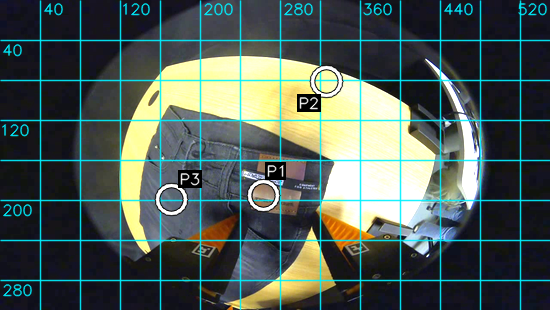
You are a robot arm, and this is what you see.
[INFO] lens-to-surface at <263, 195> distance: 14.8 centimetres
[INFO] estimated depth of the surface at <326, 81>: 16.3 centimetres
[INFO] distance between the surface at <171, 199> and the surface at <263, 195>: 17.0 centimetres
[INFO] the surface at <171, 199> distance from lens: 17.5 centimetres
